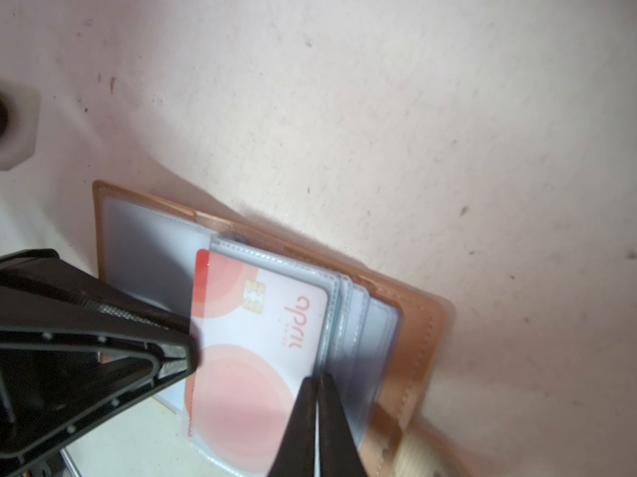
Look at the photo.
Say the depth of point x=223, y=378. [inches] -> Roughly 4.6 inches from the viewpoint.
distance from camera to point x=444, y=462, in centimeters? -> Maybe 8.8 centimeters.
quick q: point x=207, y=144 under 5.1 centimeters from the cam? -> No.
